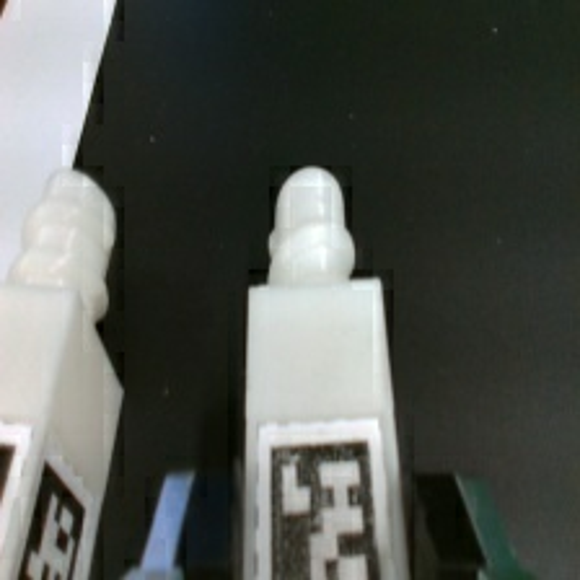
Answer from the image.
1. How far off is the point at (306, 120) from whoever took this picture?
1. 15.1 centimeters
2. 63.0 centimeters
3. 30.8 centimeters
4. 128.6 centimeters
1
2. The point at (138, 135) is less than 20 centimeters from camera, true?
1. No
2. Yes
2
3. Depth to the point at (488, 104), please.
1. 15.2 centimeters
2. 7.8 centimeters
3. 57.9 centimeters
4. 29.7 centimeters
1
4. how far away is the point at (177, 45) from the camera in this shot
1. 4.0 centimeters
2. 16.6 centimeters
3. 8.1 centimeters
2
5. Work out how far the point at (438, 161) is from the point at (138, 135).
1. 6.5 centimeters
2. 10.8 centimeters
2
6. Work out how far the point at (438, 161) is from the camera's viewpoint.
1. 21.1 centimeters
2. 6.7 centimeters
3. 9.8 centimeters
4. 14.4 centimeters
4
